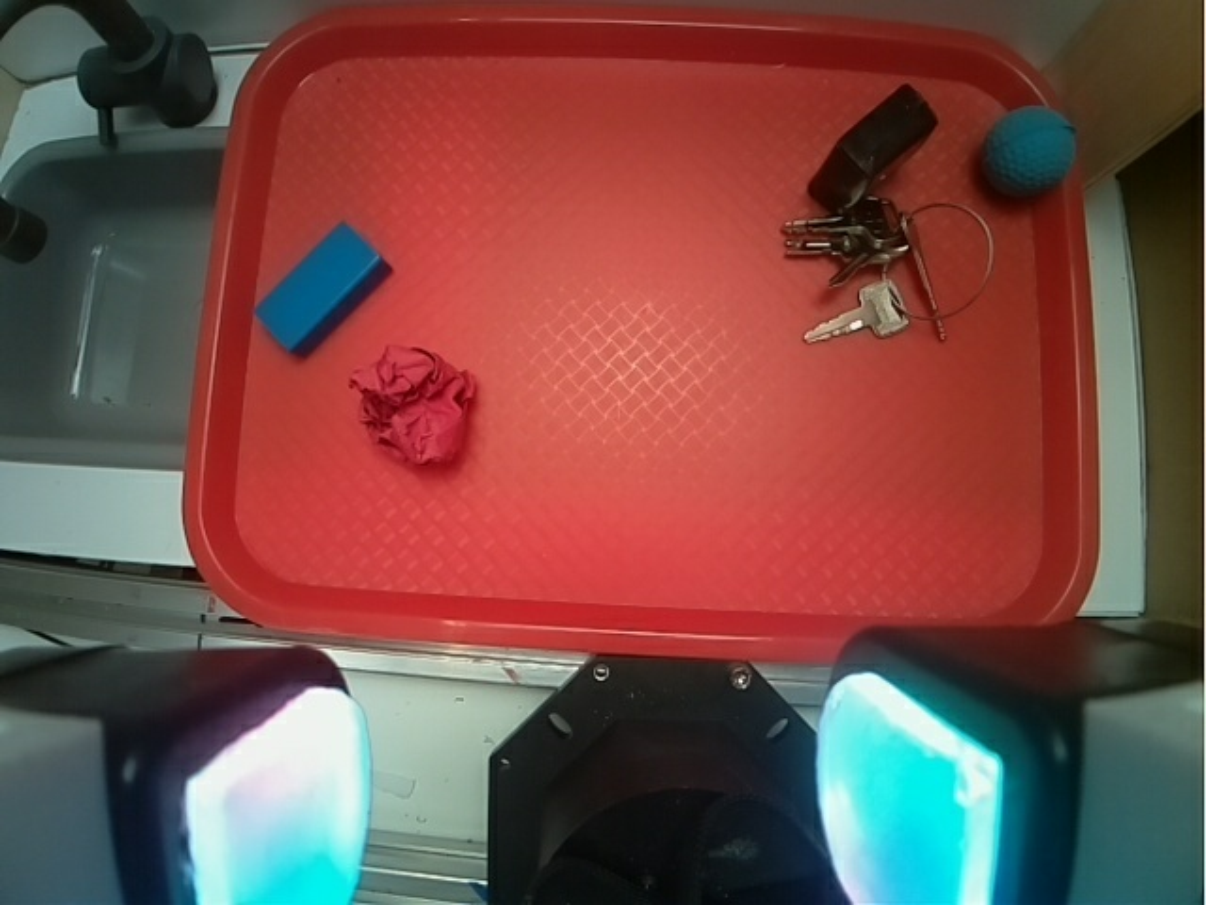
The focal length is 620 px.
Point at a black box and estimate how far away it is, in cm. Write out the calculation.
Position in the image: (875, 146)
Opposite edges: (851, 129), (886, 168)
Size in the image = √((886 − 851)² + (168 − 129)²) = 52 px
Real size ≈ 2.3 cm
Distance from the camera = focal length × real size / size in the image = 620 × 2.3 / 52 = 27.4 cm
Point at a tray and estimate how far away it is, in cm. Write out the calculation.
Position in the image: (641, 615)
Opposite edges: (206, 310), (1091, 351)
Size in the image = √((1091 − 206)² + (351 − 310)²) = 886 px
Real size ≈ 41.4 cm
Distance from the camera = focal length × real size / size in the image = 620 × 41.4 / 886 = 29.0 cm
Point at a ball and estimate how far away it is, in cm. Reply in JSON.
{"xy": [1029, 153], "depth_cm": 26.2}
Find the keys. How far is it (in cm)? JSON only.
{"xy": [880, 312], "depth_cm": 28.3}
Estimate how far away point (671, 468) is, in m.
0.29
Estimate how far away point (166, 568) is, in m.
0.30
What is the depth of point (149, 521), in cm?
30.3
